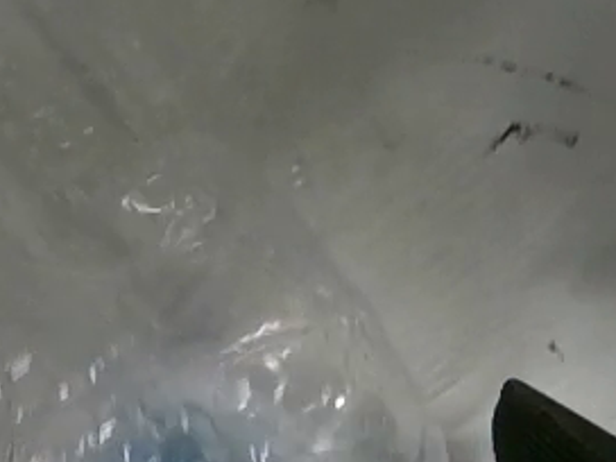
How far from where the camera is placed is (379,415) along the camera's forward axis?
0.195 metres

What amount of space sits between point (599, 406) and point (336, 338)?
0.196 feet

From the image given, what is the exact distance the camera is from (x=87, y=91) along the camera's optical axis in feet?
0.491

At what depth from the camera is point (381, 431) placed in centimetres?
19.6

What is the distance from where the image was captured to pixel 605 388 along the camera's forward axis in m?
0.188

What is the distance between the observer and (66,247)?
177 millimetres

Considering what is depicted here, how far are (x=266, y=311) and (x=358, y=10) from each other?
0.234ft

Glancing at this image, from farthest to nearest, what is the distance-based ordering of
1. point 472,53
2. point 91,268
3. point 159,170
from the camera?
point 91,268 → point 159,170 → point 472,53

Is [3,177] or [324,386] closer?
[3,177]

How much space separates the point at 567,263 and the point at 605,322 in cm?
1.8

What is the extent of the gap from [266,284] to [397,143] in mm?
45

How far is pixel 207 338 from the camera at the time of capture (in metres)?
0.187

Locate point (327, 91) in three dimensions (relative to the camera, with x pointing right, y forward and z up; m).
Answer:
(0.003, 0.144, 0.022)

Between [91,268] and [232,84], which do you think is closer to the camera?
[232,84]

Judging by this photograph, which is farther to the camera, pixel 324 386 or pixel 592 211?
pixel 324 386

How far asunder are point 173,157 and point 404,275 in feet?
0.162

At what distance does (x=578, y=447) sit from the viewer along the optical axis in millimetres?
109

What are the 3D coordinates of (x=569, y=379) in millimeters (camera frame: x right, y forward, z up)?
(55, 188, -31)

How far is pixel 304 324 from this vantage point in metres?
0.184

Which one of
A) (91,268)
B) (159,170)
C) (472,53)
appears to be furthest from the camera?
(91,268)

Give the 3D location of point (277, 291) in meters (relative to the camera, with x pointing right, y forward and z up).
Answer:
(-0.006, 0.179, -0.012)

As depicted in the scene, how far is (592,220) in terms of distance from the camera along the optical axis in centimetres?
15.6

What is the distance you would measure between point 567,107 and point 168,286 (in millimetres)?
85
